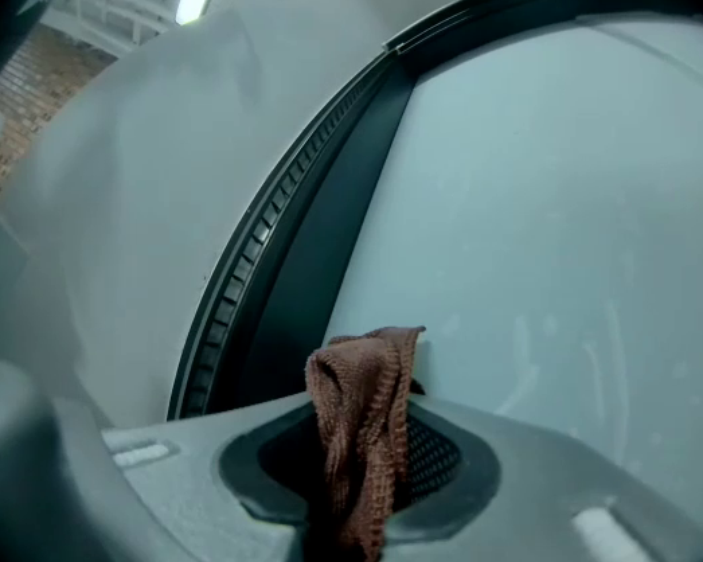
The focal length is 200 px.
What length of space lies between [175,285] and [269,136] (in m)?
0.214

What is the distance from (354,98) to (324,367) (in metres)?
0.289

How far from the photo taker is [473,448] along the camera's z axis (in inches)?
1.78

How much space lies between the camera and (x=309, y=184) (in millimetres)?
162

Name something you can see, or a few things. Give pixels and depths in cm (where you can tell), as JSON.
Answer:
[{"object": "glass", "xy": [578, 214]}, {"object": "cloth", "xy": [363, 414], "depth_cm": 7.6}]

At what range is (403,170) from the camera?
198 mm

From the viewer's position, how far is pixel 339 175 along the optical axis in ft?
0.610

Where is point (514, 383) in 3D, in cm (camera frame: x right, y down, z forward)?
(6.8, 4.3, 6.4)

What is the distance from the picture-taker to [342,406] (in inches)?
2.91

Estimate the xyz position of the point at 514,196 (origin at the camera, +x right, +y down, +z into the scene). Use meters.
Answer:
(0.099, -0.053, 0.098)

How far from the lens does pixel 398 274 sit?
141mm

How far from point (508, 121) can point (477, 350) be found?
0.192m

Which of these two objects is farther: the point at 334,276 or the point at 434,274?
the point at 334,276

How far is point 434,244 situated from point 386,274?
4.2cm

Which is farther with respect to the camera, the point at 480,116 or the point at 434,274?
the point at 480,116

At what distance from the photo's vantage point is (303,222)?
0.522ft

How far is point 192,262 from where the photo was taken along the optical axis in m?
0.175
